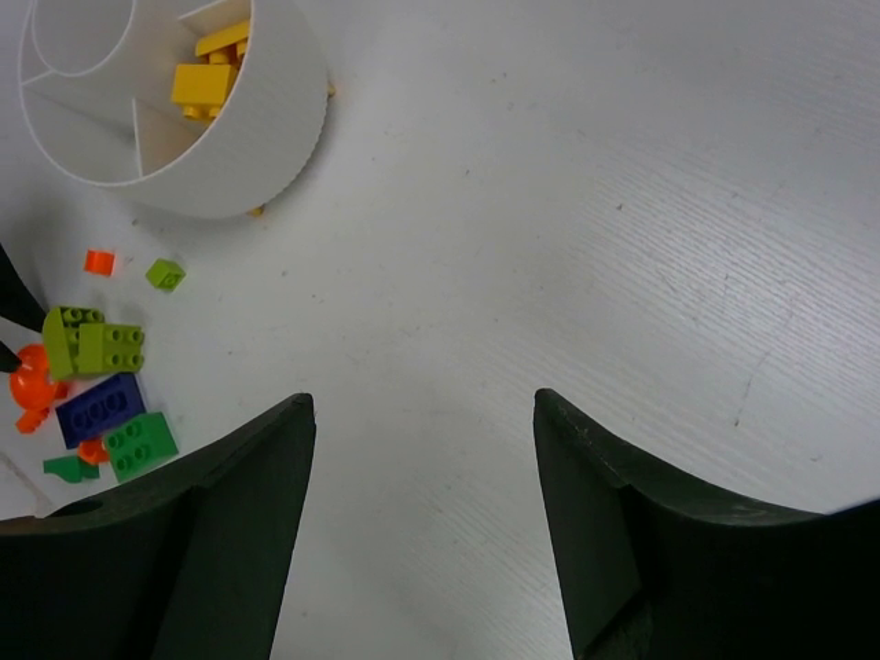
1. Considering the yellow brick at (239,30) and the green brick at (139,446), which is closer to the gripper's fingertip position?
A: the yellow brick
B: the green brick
A
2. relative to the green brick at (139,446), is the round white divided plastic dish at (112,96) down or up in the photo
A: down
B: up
B
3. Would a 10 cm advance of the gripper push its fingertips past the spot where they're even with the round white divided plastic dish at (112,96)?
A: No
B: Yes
A
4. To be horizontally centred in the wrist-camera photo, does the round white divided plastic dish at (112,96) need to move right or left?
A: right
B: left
A
